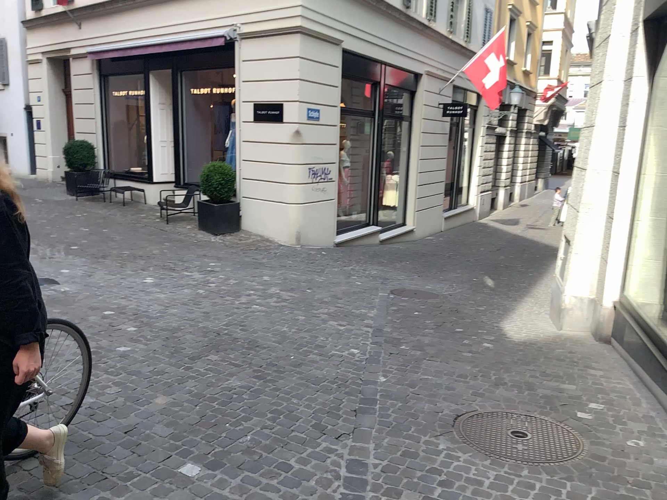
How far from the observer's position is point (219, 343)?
182 inches

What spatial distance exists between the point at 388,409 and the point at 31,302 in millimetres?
2406

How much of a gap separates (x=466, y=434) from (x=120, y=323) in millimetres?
3128

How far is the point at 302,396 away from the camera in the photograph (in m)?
3.72

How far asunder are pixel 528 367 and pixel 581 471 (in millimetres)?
1725

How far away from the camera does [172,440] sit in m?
2.94

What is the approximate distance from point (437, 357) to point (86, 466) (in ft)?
9.78

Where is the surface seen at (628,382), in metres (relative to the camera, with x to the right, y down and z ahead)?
(2.29, 1.01, 4.23)

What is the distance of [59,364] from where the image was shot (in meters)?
3.86

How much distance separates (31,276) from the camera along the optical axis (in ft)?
6.08

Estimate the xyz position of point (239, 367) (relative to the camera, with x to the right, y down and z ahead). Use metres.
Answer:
(-0.66, 0.87, 4.13)

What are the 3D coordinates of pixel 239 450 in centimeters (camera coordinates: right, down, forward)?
(-46, 105, 290)

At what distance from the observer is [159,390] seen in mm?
3566

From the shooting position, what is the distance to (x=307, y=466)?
2.81m

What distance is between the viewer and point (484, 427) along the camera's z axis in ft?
11.1

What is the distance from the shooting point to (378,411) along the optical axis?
357 cm
